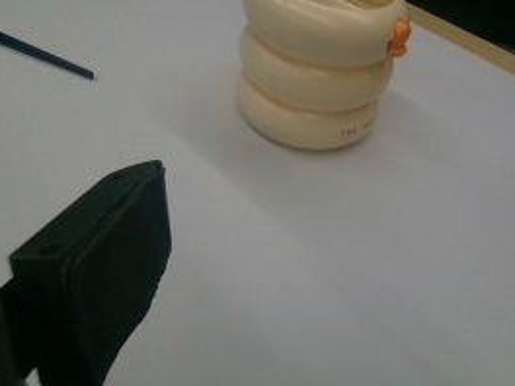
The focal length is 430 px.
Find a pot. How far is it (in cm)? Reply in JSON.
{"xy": [318, 51], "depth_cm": 23.5}
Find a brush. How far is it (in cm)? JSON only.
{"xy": [12, 41], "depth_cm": 31.3}
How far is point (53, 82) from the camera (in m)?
0.294
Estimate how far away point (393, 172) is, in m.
0.290
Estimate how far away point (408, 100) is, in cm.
36.2
